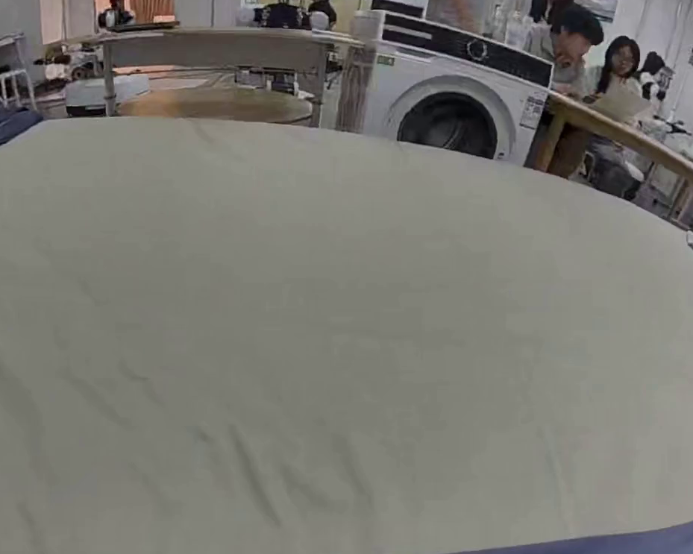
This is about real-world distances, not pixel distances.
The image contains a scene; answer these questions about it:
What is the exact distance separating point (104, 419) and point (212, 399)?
0.065 metres

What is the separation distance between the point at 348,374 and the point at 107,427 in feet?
0.500

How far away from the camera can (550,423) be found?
273 mm

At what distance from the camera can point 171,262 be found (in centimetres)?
33.7

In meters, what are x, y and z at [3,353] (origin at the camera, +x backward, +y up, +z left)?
(-0.218, -0.039, 0.227)

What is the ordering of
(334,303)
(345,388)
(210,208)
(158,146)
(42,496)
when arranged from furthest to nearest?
(158,146), (210,208), (334,303), (345,388), (42,496)

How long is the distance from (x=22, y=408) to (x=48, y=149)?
21.81 inches

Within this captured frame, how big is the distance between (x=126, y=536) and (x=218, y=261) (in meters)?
0.240

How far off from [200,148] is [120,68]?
983mm

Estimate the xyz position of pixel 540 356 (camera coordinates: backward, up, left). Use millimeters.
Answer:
(-336, -59, -166)

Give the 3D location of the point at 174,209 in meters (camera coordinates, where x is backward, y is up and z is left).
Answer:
(-0.419, 0.076, 0.175)

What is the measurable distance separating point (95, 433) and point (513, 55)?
146.3 centimetres

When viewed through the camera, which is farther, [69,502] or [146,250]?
[146,250]

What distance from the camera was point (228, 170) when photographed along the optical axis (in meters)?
0.540

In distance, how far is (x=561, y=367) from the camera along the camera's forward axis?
0.330 metres

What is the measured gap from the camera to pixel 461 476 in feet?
0.725

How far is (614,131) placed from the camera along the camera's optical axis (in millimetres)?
1382

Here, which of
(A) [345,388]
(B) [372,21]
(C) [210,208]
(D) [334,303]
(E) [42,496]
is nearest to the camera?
(E) [42,496]

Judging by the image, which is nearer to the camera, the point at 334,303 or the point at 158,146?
the point at 334,303

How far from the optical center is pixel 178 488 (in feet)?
0.582

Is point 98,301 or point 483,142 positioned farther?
point 483,142

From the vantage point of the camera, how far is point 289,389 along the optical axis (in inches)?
9.79

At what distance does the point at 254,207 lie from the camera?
1.487ft
